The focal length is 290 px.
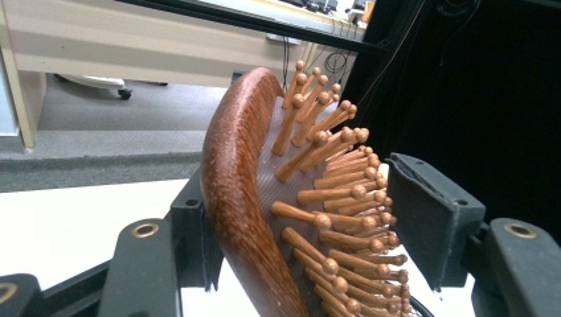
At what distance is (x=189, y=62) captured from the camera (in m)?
1.239

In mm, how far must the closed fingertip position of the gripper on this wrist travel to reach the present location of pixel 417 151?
1434

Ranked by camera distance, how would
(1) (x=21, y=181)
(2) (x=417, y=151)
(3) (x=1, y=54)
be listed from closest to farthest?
(3) (x=1, y=54)
(1) (x=21, y=181)
(2) (x=417, y=151)

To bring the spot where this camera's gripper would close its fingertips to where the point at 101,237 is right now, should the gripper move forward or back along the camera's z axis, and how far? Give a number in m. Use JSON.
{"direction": "forward", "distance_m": 0.154}

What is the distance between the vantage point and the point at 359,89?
53.53 inches

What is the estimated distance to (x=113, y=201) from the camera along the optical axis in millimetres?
311

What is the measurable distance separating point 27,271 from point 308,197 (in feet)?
0.801

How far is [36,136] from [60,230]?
126.9cm

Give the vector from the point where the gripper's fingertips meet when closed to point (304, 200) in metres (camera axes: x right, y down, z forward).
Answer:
(-0.001, 0.007, -0.015)

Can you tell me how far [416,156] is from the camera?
55.04 inches

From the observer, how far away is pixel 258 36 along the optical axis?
4.229 ft

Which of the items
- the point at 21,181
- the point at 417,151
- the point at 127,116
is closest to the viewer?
the point at 21,181

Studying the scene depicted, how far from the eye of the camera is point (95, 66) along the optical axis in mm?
1095

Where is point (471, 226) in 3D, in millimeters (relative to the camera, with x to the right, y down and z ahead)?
(50, 18, 75)

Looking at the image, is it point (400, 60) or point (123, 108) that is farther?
point (123, 108)

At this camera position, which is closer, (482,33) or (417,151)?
(482,33)

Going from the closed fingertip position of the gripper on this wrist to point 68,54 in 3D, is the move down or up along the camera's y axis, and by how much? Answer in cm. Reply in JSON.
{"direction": "up", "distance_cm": 38.4}

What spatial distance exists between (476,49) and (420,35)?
0.225 metres

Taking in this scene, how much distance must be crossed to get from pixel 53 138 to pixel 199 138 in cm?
63.2

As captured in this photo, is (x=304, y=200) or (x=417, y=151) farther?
(x=417, y=151)

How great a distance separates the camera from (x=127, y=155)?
128.6 centimetres

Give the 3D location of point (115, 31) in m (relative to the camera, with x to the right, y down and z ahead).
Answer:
(-0.606, -0.468, 1.043)

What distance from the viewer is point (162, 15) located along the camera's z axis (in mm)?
1070

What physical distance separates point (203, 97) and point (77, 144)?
35.11 inches

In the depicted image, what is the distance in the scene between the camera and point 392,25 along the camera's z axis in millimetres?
1195

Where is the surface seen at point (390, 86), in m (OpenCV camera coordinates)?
(0.504, -0.332, 1.317)
